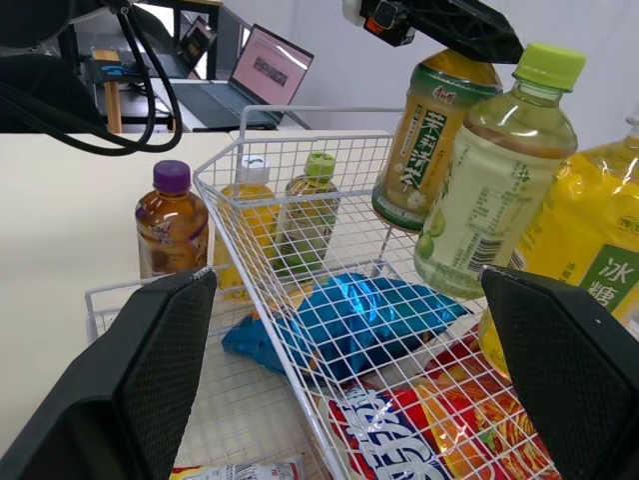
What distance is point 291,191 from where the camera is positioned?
1.286 feet

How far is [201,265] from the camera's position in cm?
36.6

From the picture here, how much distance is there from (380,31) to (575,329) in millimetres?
236

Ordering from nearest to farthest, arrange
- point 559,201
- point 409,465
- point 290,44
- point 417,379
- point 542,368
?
point 542,368, point 559,201, point 409,465, point 417,379, point 290,44

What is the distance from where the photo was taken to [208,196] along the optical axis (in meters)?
0.257

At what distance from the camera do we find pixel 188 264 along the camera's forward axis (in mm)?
347

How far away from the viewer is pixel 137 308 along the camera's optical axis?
7.1cm

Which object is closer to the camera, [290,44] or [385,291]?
[385,291]

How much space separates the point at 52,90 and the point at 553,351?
47.86 inches

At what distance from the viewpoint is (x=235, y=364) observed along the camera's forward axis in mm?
350

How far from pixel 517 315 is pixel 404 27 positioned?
22.0 centimetres

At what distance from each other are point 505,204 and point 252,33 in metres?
1.252

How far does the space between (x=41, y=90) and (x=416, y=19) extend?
3.519ft

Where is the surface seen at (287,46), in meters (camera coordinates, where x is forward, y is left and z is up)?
(1.143, 0.102, 0.573)

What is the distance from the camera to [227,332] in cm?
37.7

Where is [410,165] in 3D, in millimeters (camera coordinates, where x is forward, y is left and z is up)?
(266, -61, 52)

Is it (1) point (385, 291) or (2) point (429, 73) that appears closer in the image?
(2) point (429, 73)

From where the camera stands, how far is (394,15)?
0.756 ft

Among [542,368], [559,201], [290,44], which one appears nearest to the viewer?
[542,368]

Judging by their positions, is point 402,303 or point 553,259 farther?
point 402,303

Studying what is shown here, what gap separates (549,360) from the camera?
0.074 m

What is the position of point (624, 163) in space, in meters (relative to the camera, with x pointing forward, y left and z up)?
(0.155, -0.122, 0.031)

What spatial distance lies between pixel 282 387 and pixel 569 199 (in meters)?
0.264
